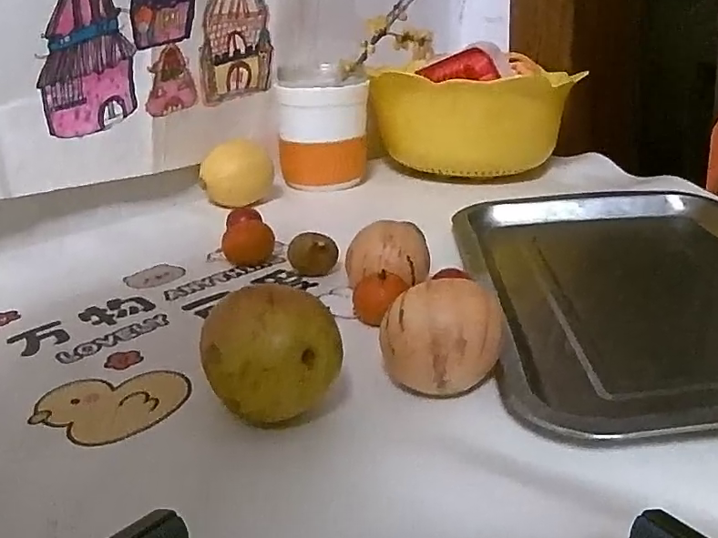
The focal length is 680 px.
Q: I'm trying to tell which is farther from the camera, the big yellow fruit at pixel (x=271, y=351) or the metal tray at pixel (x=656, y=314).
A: The metal tray
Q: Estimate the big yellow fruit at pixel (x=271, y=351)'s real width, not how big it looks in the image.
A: Around 5.1 centimeters
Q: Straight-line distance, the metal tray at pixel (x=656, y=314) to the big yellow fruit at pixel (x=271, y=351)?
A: Around 21.1 centimeters
